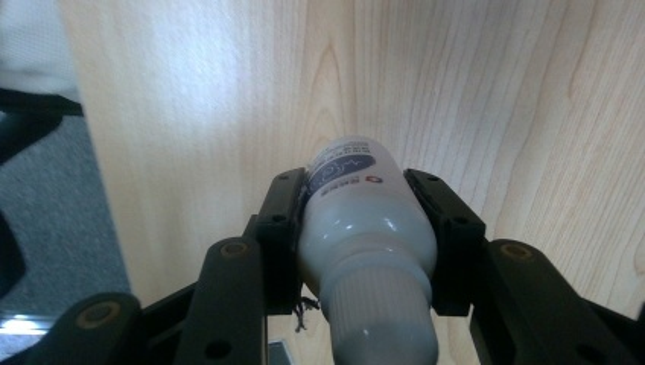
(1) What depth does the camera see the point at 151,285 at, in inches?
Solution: 8.8 inches
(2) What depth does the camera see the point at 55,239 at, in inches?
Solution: 34.5 inches
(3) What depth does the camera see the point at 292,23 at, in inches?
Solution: 6.2 inches
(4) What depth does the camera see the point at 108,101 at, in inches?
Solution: 6.7 inches
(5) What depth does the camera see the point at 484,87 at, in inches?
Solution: 6.8 inches
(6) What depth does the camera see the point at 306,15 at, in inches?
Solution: 6.1 inches
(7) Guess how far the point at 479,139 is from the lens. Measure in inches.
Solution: 7.2 inches
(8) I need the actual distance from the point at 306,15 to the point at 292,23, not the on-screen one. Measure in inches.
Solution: 0.3 inches
